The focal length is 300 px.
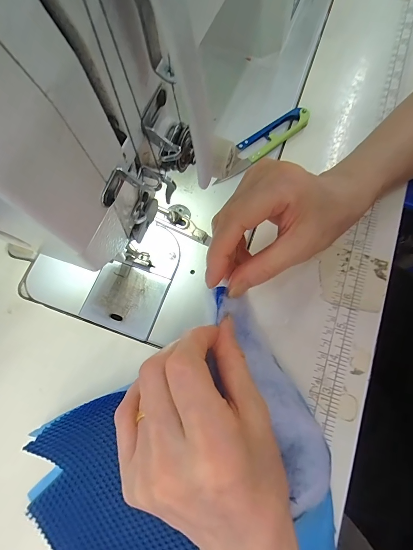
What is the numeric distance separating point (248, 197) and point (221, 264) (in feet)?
0.139

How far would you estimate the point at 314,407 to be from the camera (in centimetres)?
22.5

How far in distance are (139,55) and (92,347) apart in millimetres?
213

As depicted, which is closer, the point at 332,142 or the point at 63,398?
the point at 63,398

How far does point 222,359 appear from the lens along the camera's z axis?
0.557 ft

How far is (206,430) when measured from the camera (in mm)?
125

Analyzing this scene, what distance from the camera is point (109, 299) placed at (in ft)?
0.856

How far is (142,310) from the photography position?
256 millimetres

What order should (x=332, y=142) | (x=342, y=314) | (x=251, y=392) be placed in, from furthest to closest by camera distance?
(x=332, y=142) > (x=342, y=314) > (x=251, y=392)

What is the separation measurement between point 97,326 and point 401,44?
0.429 m

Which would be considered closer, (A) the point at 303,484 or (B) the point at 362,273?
(A) the point at 303,484

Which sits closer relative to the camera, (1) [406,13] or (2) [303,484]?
(2) [303,484]

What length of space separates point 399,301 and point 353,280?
7.59 inches

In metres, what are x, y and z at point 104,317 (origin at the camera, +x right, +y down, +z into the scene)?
(-0.084, 0.035, 0.257)

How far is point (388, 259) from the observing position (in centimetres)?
25.2

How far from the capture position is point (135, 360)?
246 mm

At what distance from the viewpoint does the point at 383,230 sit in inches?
10.27

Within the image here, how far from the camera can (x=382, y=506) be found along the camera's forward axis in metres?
0.340

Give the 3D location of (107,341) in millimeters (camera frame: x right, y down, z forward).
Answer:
(-81, 54, 253)

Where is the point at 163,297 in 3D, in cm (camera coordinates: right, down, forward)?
(-3.6, 1.9, 25.9)

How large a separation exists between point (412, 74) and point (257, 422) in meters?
0.419

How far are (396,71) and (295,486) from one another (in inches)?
15.50

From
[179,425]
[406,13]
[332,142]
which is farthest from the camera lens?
[406,13]
